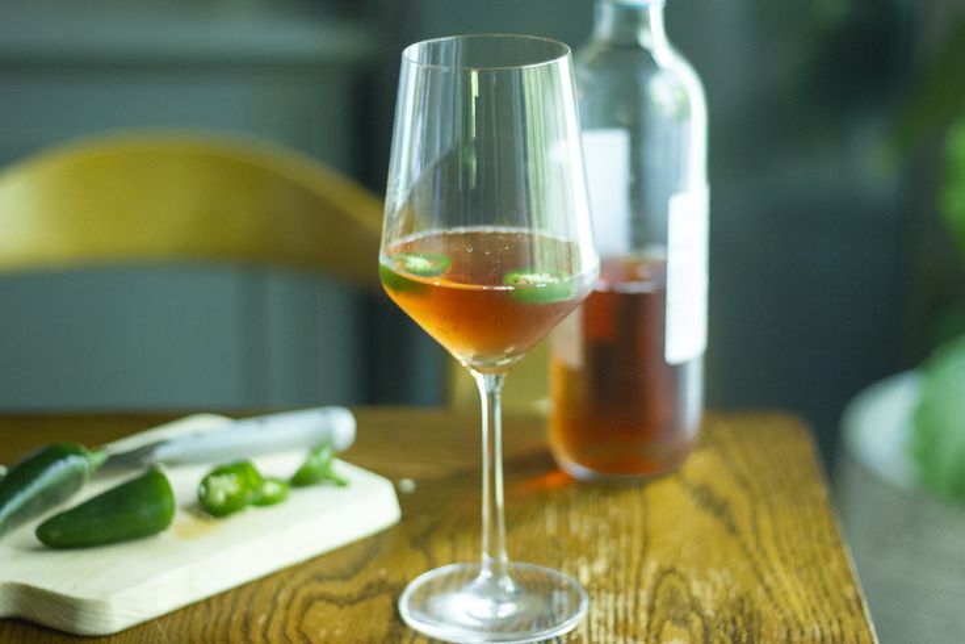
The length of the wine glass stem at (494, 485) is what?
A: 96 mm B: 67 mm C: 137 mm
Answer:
A
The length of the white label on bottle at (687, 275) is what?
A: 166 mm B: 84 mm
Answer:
B
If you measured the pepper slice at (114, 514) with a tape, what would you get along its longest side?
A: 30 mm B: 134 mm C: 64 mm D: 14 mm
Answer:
C
